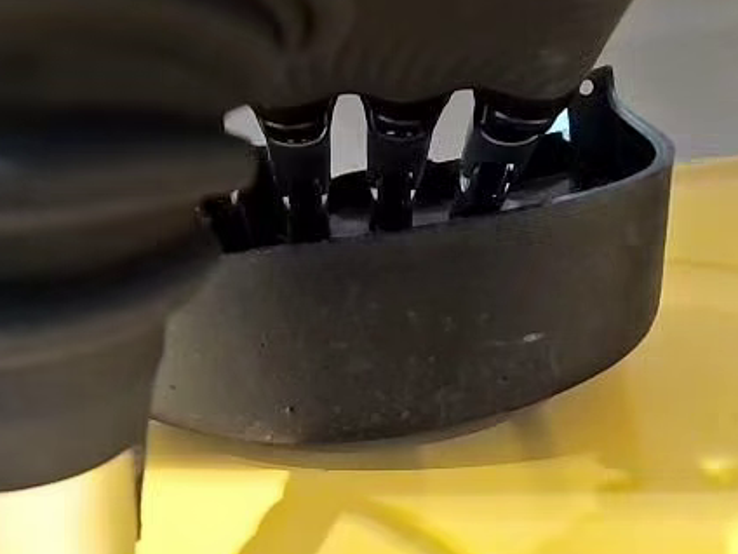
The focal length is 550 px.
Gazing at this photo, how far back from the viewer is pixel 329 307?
0.433 ft

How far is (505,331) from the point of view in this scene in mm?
140

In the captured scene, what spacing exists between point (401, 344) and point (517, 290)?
0.03 meters

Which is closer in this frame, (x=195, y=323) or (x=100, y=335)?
(x=100, y=335)

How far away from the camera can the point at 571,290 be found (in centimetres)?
14.3

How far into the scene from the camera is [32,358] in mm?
59

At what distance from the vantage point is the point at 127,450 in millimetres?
76

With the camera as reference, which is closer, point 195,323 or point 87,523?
point 87,523

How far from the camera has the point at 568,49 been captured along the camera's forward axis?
0.09 meters

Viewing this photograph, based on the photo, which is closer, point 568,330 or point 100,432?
point 100,432

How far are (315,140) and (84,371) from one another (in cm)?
9.8

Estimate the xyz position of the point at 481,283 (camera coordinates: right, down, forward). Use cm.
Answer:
(2.7, 0.2, 13.5)

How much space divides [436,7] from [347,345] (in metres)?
0.08

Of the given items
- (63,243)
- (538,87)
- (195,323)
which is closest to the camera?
(63,243)

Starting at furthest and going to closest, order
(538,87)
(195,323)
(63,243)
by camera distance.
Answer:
(195,323), (538,87), (63,243)

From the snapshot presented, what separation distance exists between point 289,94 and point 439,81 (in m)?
0.02

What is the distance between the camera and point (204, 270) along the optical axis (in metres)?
0.07

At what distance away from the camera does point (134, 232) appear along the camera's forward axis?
62mm

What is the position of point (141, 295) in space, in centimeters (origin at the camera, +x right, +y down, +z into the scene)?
(-2.6, 0.2, 6.4)

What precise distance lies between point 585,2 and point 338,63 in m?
0.03

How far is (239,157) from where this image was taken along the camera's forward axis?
0.07 m

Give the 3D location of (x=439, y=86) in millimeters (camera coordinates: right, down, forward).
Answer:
(11, -30, 92)
